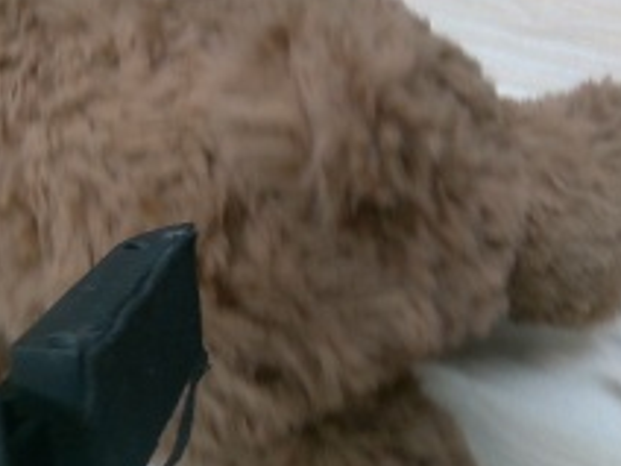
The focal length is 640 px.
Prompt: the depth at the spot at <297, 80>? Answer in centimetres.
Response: 12.2

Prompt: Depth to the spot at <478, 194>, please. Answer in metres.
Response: 0.128

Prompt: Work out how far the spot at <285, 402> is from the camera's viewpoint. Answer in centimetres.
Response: 14.0

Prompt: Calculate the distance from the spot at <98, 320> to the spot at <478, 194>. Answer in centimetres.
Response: 8.2

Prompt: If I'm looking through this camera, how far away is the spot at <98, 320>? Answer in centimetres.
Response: 7.1

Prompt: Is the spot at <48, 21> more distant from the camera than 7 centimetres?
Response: Yes.

